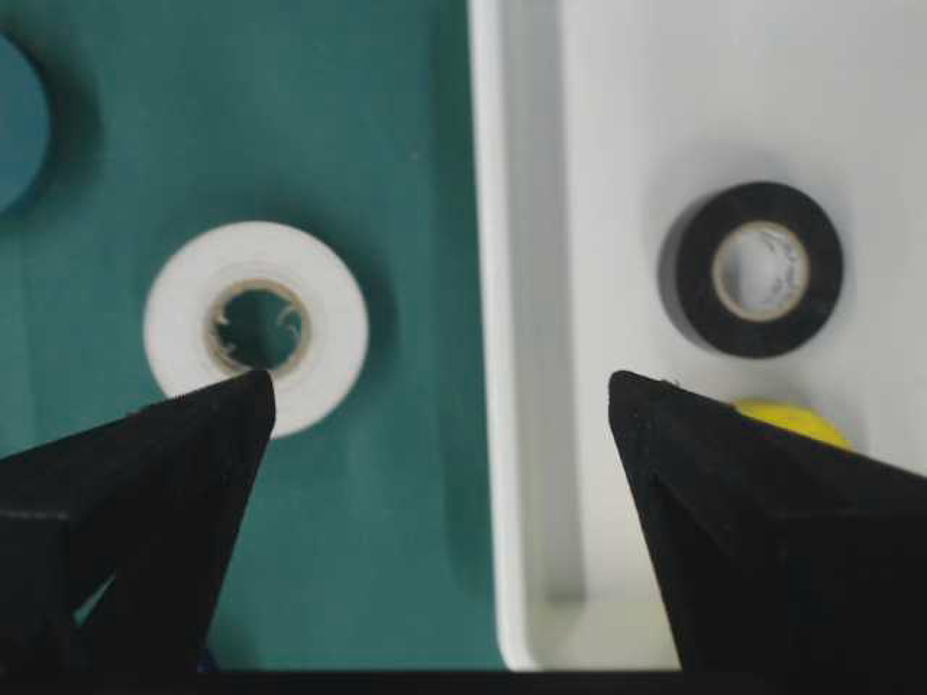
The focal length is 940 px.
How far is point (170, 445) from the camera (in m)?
0.113
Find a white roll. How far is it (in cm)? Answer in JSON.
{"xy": [233, 259], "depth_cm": 32.2}
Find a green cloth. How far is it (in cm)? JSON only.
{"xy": [313, 116], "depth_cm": 33.9}
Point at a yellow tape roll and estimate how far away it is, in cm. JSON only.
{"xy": [797, 416], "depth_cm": 35.4}
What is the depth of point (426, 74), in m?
0.344
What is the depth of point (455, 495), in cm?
35.7
